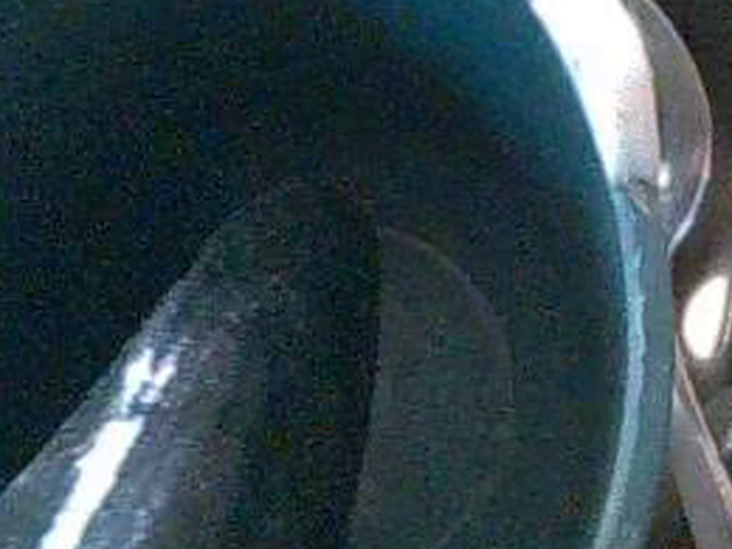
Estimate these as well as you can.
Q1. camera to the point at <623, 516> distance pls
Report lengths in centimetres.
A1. That's 6.5 centimetres.

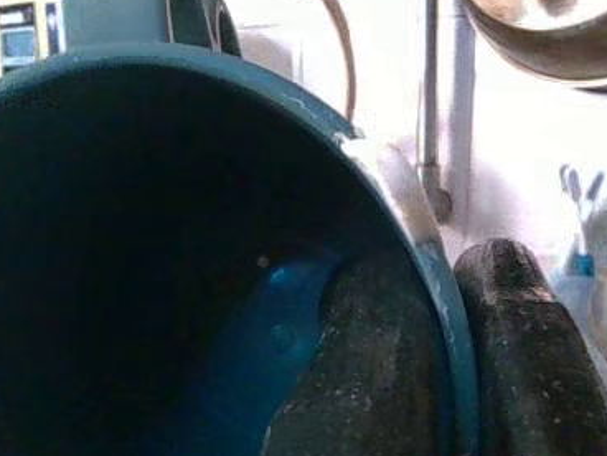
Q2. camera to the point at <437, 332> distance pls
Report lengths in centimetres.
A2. That's 6.8 centimetres.

